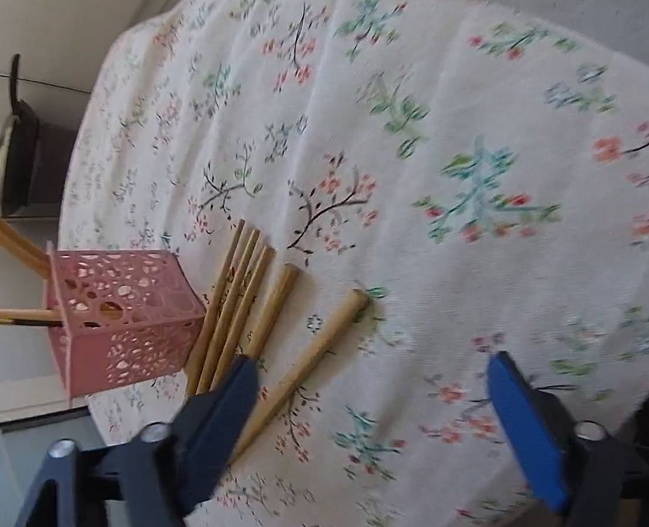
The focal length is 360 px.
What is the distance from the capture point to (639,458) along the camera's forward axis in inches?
2.00

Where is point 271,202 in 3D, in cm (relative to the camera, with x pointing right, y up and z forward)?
(-3.0, 3.3, 19.7)

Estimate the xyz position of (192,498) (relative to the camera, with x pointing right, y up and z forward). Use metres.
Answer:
(-0.033, -0.054, 0.067)

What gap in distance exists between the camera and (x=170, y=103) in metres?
0.274

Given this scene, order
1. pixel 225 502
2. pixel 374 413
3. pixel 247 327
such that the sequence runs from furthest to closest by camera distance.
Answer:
1. pixel 225 502
2. pixel 247 327
3. pixel 374 413

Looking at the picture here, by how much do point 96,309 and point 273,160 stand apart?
133 mm

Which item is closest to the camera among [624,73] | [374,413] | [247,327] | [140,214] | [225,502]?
[624,73]

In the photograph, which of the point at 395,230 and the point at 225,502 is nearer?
the point at 395,230

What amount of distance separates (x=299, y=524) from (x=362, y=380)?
129mm

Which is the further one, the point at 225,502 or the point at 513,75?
the point at 225,502

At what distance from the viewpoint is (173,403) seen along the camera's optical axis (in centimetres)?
27.4

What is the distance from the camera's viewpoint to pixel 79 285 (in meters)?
0.180

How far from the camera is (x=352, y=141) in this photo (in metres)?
0.166

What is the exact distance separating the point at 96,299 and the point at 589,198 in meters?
0.248

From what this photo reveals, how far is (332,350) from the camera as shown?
17.5 centimetres

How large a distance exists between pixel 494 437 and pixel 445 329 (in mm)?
52

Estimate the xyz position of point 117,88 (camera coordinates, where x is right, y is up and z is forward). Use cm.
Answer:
(-26.2, 21.0, 35.1)

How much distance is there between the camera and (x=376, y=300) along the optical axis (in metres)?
0.161

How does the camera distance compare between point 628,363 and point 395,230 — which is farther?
point 395,230

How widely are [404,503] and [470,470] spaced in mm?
43

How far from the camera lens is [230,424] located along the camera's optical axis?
0.308 ft

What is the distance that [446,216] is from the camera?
140 millimetres

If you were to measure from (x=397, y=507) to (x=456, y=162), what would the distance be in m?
0.170
